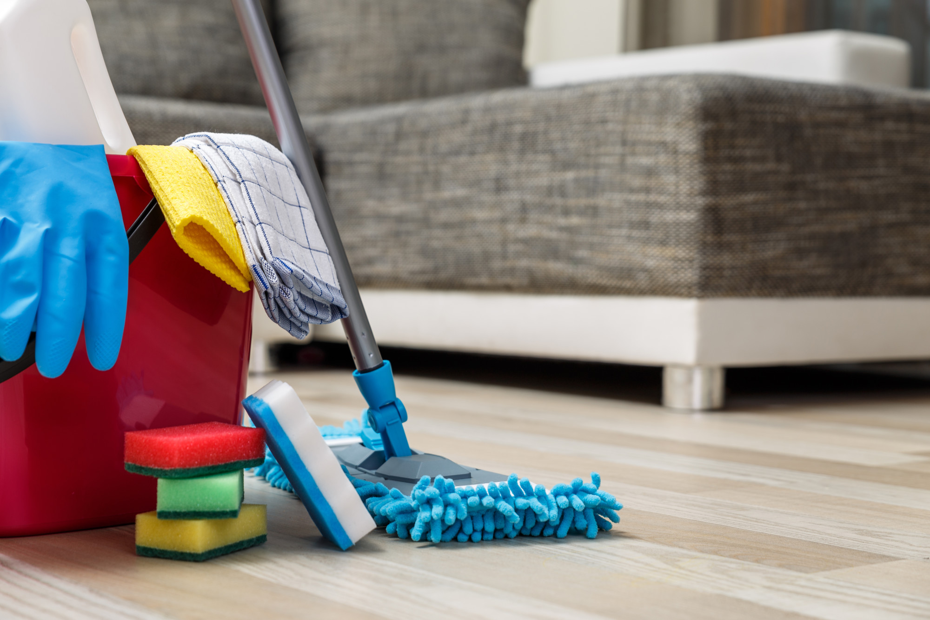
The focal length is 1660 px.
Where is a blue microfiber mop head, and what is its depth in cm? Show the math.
Location: (478, 508)
Edges: (255, 472), (617, 516)
Size in pixels = √((617 − 255)² + (516 − 472)²) = 365 px
Real size ≈ 28.9 cm
Distance from the camera = focal length × real size / size in pixels = 1660 × 28.9 / 365 = 131.4 cm
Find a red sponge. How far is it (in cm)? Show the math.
Location: (193, 450)
Edges: (124, 453), (264, 446)
Size in pixels = √((264 − 124)² + (453 − 446)²) = 140 px
Real size ≈ 10.4 cm
Distance from the camera = focal length × real size / size in pixels = 1660 × 10.4 / 140 = 123.3 cm
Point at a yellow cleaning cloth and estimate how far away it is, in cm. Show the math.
Location: (195, 211)
Edges: (152, 146), (245, 290)
Size in pixels = √((245 − 152)² + (290 − 146)²) = 171 px
Real size ≈ 13.2 cm
Distance from the camera = focal length × real size / size in pixels = 1660 × 13.2 / 171 = 128.1 cm
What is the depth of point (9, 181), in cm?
123.5
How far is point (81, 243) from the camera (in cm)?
122.3
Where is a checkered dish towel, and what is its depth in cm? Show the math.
Location: (272, 229)
Edges: (224, 134), (321, 322)
Size in pixels = √((321 − 224)² + (322 − 134)²) = 212 px
Real size ≈ 17.0 cm
Distance from the camera = focal length × real size / size in pixels = 1660 × 17.0 / 212 = 133.1 cm
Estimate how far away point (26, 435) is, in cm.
129.6
